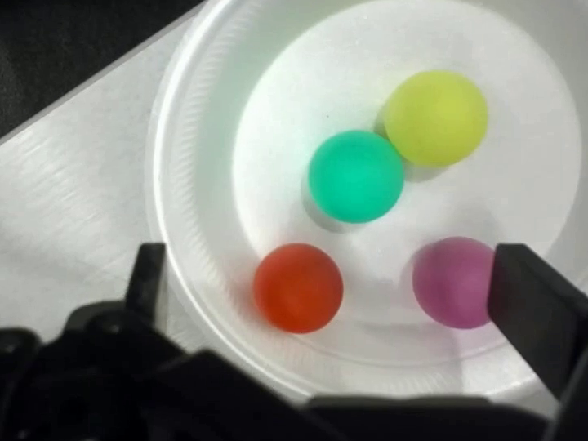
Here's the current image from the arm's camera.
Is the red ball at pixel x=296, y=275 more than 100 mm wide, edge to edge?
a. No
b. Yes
a
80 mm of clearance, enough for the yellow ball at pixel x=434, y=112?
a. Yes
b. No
a
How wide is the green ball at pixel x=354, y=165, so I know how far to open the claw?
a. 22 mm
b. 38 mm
b
